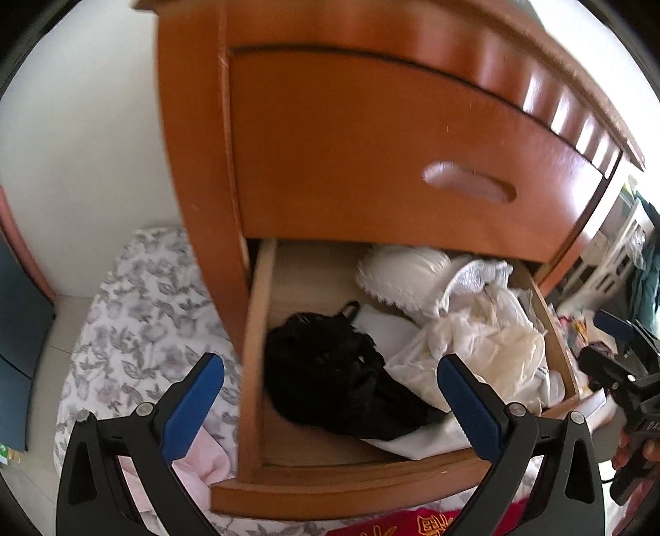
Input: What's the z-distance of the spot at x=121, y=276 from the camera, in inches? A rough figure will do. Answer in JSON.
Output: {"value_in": 19}
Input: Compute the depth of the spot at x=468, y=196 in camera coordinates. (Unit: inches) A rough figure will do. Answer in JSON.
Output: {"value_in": 7}
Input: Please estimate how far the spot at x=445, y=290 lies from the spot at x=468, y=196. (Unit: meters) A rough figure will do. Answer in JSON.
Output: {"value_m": 0.08}
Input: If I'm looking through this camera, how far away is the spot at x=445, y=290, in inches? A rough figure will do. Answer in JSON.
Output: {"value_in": 8}
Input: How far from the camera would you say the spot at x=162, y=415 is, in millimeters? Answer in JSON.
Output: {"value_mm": 60}
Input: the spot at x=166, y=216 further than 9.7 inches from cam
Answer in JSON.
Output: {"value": true}
